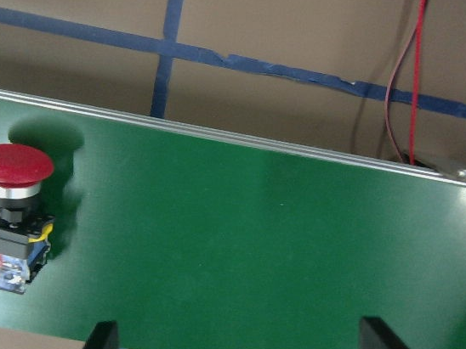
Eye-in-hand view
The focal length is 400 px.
The side-to-side move that centers the gripper on the red-capped button is 11cm left.
Viewed through the wrist-mounted camera, the red-capped button is displaced vertically from the gripper's boresight by 6cm up.
The axial distance from the jaws to the red-capped button is 5cm.
